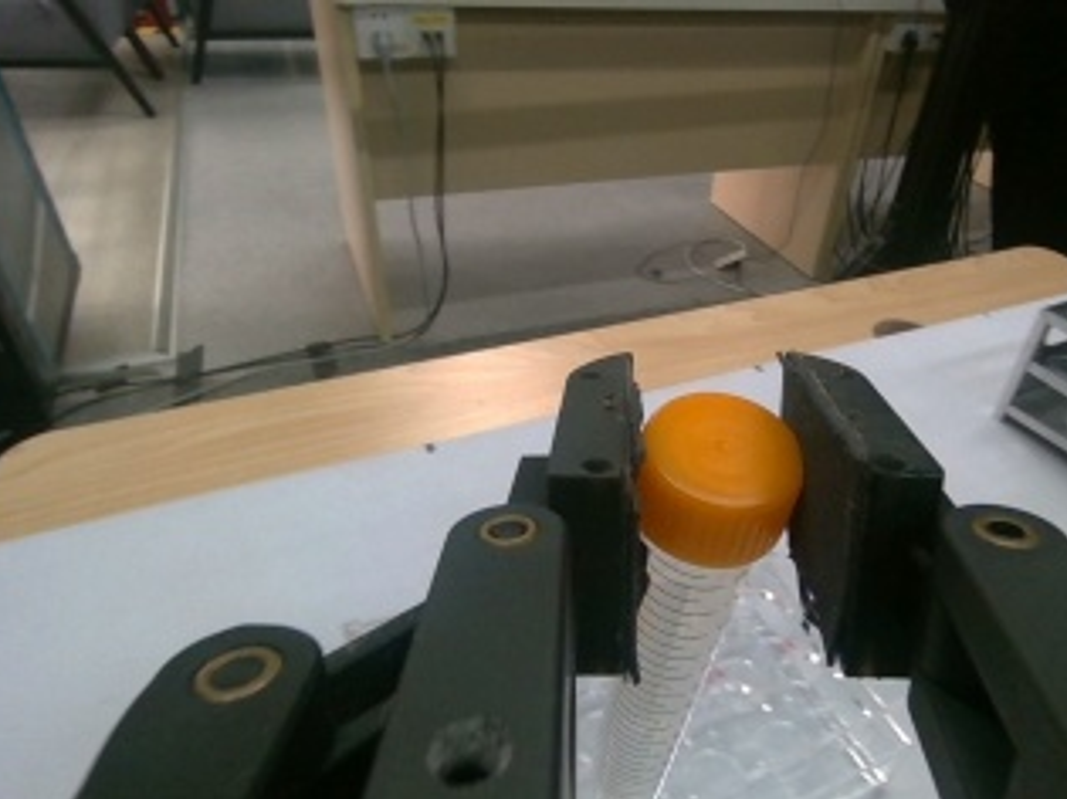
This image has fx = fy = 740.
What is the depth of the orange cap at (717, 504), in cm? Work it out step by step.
True size ~ 2.3 cm
Endpoints: (709, 567), (731, 396)
Apparent size = sqrt((731 - 709)**2 + (567 - 396)**2) = 172 px
Distance = focal length * true size / apparent size = 740 * 2.3 / 172 = 9.9 cm
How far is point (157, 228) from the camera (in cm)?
202.9
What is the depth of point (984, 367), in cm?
47.0
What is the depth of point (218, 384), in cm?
149.2
